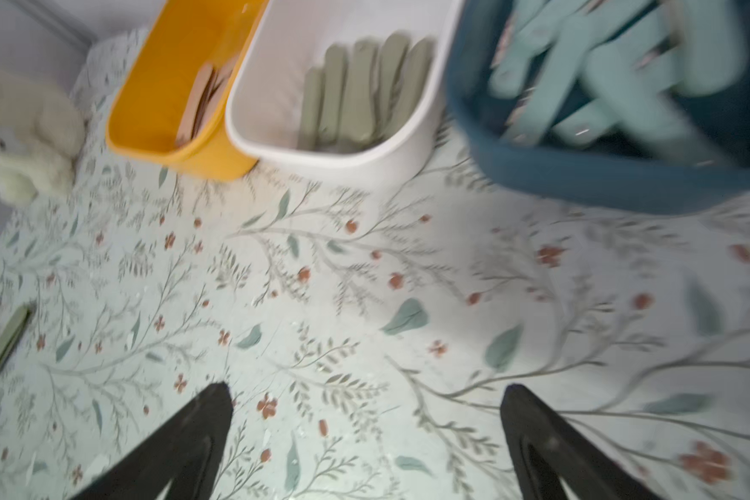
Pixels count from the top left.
Input: What horizontal-and-vertical displacement aligns the gripper with the yellow tub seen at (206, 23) in cm? Roughly is fine.
Output: Left by 20cm and up by 15cm
Input: Along the direction of approach, how far does the yellow tub lie ahead of the tips in cm? Roughly is fine.
Output: About 36cm
